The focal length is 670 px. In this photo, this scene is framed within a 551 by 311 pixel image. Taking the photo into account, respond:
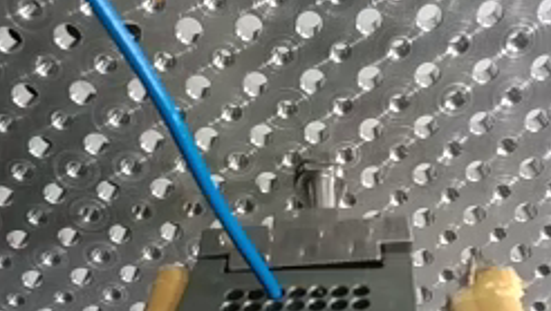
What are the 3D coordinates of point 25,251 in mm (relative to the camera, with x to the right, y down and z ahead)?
(-99, 38, 275)

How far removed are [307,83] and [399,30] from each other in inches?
1.42

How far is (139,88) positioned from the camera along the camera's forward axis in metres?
0.239

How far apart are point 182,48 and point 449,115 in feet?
0.313

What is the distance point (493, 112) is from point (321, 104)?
0.203 feet

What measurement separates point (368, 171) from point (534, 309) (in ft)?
0.332

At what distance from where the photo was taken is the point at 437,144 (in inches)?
9.59

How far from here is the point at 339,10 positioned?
22.3cm

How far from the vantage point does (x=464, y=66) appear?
0.752ft

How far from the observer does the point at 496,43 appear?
225mm

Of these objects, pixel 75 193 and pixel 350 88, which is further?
pixel 75 193

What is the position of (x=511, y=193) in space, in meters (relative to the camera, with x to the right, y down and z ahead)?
(0.090, 0.014, 0.252)

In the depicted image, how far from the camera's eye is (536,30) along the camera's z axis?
222 mm

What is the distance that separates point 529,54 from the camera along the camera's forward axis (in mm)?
226

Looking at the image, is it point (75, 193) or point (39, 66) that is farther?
point (75, 193)

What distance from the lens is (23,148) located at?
253 millimetres

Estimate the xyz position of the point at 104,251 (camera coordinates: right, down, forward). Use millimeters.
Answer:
(-68, 39, 274)

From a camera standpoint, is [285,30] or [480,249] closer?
[285,30]

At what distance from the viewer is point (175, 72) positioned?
0.774ft

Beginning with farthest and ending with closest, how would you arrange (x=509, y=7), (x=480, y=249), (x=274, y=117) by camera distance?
1. (x=480, y=249)
2. (x=274, y=117)
3. (x=509, y=7)

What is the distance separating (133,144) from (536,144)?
0.147m

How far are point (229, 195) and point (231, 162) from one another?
0.049 feet

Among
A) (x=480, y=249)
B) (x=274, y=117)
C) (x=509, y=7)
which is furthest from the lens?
(x=480, y=249)
